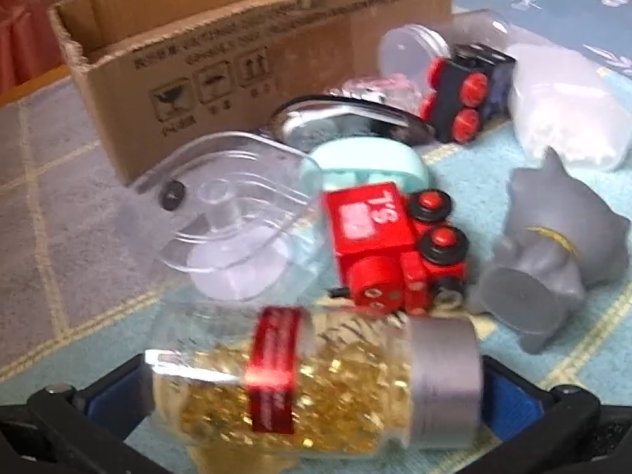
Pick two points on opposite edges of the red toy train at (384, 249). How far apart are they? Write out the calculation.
True size ≈ 4.8 cm
Edge pixels: (334, 254), (467, 242)
Apparent size = √((467 - 334)² + (254 - 242)²) = 134 px
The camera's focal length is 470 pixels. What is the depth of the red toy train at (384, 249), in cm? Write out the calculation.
Distance = focal length · true size / apparent size = 470 · 4.8 / 134 = 16.8 cm
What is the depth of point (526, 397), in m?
0.100
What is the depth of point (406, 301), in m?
0.167
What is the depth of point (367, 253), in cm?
16.7
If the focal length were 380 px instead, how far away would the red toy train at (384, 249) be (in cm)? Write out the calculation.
Distance = focal length · true size / apparent size = 380 · 4.8 / 134 = 13.6 cm
